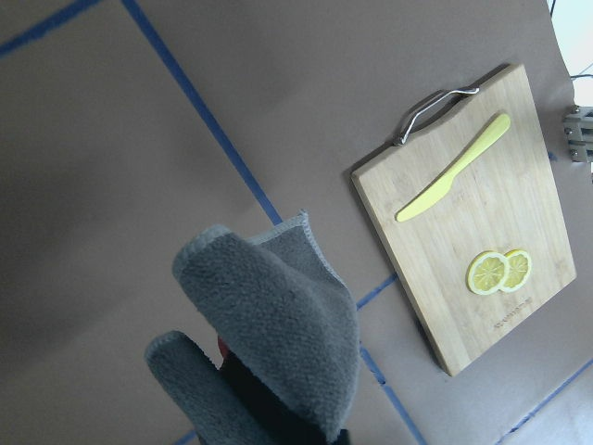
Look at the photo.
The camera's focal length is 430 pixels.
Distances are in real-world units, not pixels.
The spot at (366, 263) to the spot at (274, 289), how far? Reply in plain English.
Taking depth into account, the spot at (366, 263) and the spot at (274, 289) are 35.3 cm apart.
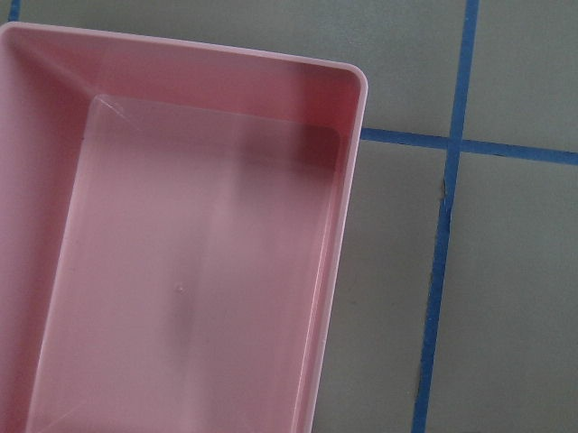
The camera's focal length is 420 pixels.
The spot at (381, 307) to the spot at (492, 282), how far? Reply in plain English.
Taking depth into account, the spot at (381, 307) and the spot at (492, 282) are 9.0 cm apart.
